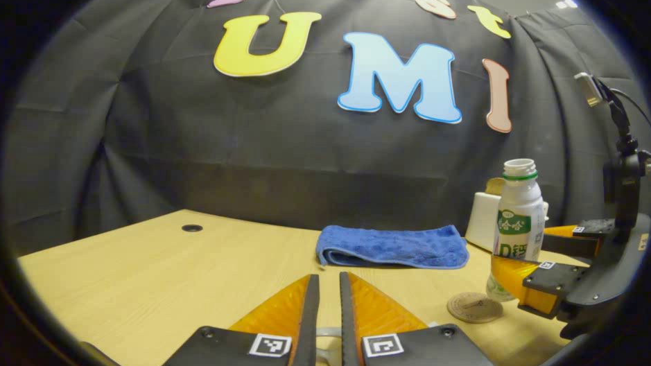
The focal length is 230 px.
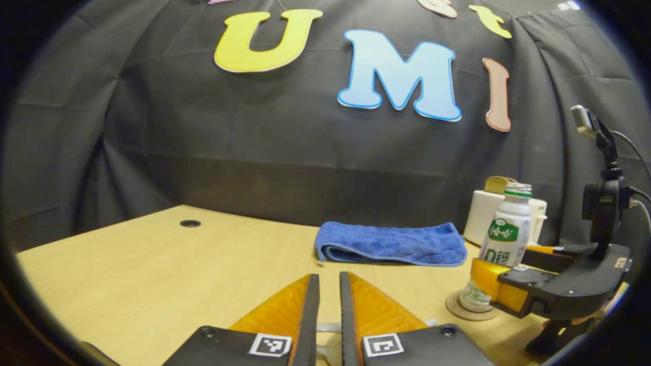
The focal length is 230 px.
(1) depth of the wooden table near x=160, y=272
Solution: 0.269 m.
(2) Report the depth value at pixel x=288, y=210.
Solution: 0.703 m.
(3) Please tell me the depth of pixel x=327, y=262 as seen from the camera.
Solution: 0.447 m.
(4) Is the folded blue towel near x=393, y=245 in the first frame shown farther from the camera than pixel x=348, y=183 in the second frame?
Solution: No.
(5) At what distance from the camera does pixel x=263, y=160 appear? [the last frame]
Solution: 0.675 m.
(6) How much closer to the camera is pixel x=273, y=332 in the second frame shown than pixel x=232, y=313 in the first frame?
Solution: 0.159 m.
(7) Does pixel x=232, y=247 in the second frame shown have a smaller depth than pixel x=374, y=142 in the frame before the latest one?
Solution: Yes.
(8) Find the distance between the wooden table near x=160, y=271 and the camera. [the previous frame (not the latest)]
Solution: 0.285 m.
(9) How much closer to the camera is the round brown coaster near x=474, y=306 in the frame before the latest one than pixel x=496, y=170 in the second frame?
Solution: 0.433 m.
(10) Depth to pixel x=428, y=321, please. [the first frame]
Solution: 0.233 m.
